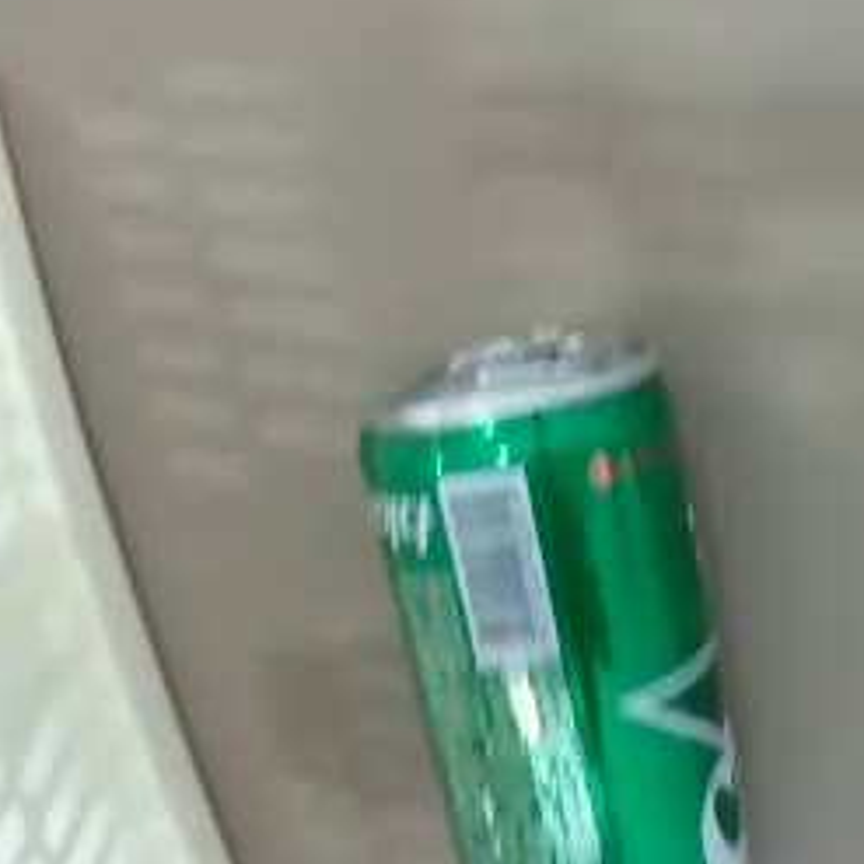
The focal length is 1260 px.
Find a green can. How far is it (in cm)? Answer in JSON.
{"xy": [564, 732], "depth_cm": 19.0}
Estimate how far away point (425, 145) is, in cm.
21.2
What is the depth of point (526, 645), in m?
0.186
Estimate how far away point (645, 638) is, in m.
0.189
